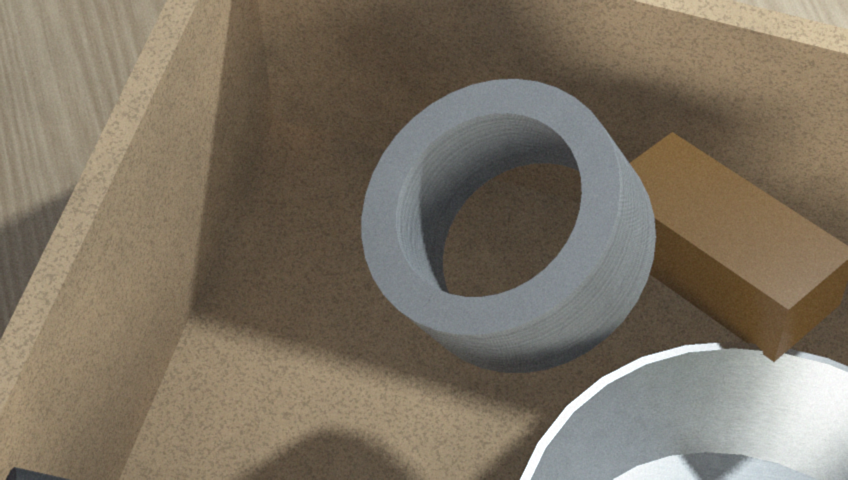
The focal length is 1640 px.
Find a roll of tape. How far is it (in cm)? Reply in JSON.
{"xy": [463, 162], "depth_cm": 66.8}
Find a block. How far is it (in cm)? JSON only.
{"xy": [738, 249], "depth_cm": 64.1}
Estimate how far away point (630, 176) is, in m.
0.63
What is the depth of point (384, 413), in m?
0.77
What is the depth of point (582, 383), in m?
0.78
